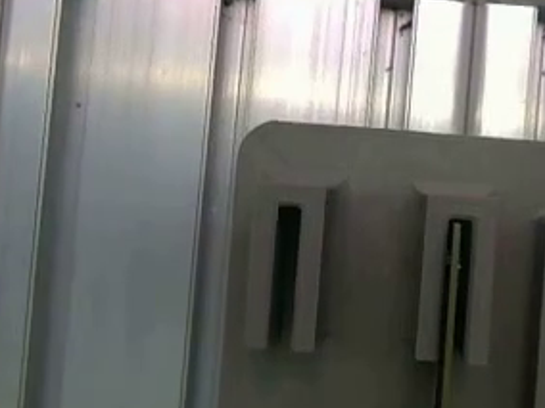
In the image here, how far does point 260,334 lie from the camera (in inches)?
6.44

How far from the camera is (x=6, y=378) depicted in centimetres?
20.3

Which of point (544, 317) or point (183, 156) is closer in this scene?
point (544, 317)

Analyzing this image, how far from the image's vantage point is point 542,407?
16.7 centimetres

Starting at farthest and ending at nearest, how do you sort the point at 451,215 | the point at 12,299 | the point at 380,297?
the point at 12,299, the point at 380,297, the point at 451,215

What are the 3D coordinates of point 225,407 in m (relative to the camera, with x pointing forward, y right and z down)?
(0.189, -0.011, 0.049)

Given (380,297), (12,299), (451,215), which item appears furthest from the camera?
(12,299)

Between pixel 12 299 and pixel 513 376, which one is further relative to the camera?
pixel 12 299

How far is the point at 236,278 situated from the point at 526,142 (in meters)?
0.077

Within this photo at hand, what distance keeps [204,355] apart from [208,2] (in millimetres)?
88

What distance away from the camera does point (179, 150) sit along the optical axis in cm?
19.6

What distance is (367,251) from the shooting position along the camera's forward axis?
0.182 m

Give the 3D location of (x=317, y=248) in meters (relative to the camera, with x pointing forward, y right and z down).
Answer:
(0.161, 0.010, 0.009)

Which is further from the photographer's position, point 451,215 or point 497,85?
point 497,85

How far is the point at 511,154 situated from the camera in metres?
0.177

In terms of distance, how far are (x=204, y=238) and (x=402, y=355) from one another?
57 mm

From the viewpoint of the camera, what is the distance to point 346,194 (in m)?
0.182

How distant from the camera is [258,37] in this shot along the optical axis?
192 millimetres

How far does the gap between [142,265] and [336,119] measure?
60 mm

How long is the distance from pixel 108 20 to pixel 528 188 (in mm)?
113

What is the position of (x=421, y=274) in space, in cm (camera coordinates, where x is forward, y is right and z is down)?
(18.0, 3.6, 1.7)

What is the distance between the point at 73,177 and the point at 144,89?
0.029 metres

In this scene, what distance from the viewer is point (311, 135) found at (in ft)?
0.604
